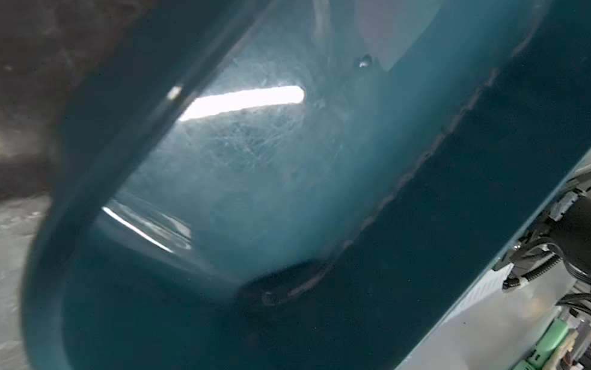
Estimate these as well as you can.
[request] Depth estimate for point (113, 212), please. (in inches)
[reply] Approx. 5.4 inches
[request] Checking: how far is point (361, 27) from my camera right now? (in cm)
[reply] Approx. 15.6 centimeters
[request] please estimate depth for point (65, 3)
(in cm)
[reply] Approx. 11.1 centimeters
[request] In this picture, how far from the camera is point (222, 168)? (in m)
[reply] Approx. 0.154 meters
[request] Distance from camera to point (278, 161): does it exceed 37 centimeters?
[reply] No
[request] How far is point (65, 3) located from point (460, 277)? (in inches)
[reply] Approx. 7.0 inches
